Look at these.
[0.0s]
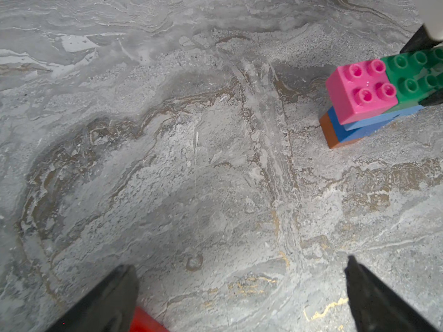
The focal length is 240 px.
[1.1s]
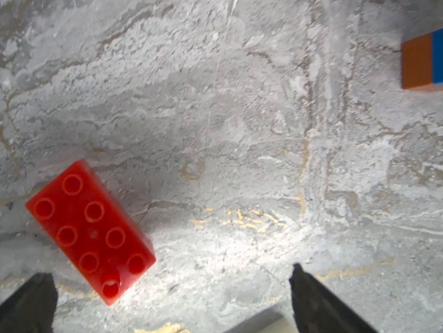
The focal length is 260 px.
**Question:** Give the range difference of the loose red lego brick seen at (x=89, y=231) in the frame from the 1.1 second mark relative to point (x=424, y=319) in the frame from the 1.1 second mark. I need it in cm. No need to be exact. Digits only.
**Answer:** -10

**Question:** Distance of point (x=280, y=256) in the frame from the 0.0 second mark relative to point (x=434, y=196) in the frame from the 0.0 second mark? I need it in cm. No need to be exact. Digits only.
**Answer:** 17

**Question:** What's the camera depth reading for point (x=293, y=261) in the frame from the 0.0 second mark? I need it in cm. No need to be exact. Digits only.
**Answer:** 21

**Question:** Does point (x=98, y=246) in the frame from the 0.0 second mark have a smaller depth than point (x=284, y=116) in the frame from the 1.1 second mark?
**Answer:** Nope.

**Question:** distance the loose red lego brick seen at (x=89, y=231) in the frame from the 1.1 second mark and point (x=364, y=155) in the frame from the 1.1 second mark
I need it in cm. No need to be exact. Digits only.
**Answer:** 18

